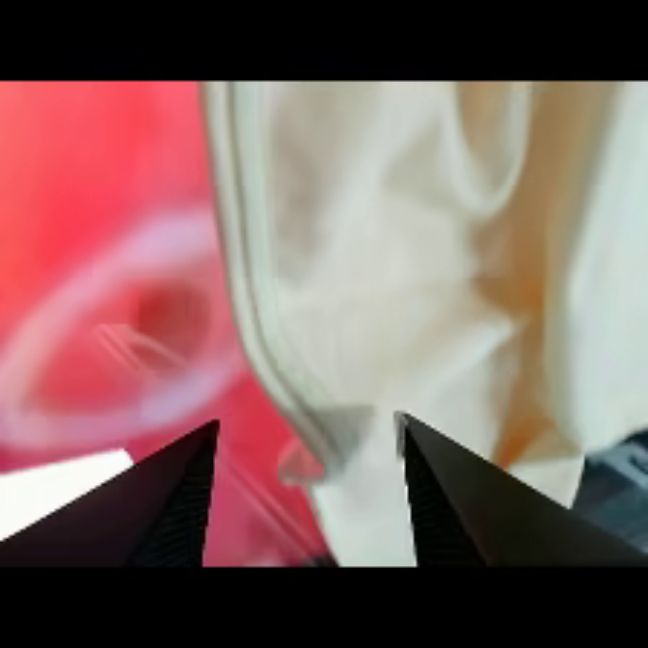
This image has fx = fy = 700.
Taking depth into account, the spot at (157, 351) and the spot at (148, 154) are 6 cm apart.
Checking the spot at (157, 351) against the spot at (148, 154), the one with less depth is the spot at (148, 154).
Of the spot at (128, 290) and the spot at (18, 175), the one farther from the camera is the spot at (128, 290).
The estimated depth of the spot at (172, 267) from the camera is 20 cm.
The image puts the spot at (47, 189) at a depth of 16 cm.
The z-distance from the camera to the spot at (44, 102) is 15 cm.
